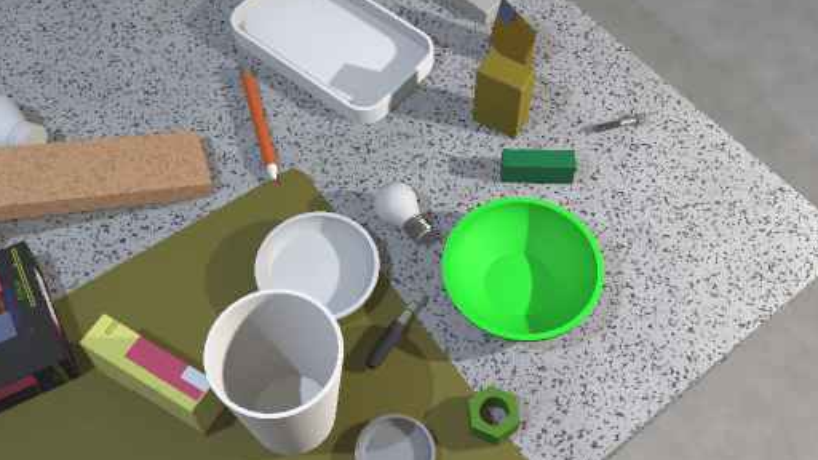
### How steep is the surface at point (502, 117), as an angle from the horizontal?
90 deg.

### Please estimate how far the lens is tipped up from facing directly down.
30 deg.

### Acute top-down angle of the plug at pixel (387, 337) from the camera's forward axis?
34 deg.

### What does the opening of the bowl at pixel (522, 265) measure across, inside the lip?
10 cm.

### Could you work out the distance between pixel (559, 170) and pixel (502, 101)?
7 cm.

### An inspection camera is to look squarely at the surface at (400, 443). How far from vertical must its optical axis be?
0 deg.

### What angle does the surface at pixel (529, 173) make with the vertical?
3 deg.

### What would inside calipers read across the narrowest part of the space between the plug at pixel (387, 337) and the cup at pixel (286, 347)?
3 cm.

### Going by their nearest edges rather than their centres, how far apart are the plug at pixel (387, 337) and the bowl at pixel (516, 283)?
2 cm.

